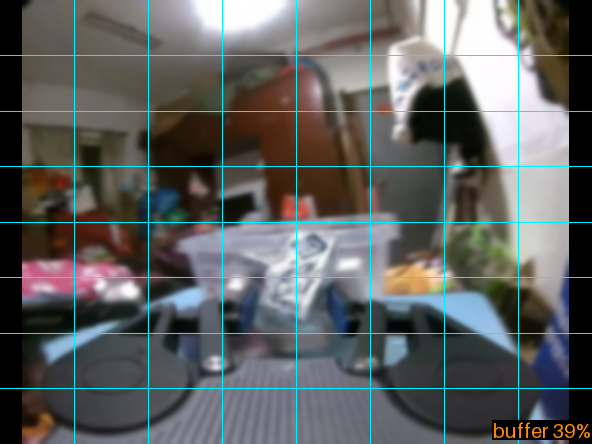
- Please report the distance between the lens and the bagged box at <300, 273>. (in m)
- 0.14 m
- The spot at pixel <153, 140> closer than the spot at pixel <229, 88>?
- no
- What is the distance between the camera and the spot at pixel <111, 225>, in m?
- 2.85 m
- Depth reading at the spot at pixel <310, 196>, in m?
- 2.51 m
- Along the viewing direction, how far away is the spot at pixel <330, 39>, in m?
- 2.54 m
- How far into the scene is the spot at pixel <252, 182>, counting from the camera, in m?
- 3.26 m
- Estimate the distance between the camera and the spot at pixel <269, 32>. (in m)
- 2.52 m
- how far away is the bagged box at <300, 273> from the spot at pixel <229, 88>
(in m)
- 3.21 m
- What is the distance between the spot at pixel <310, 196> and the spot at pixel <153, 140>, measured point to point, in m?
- 2.74 m
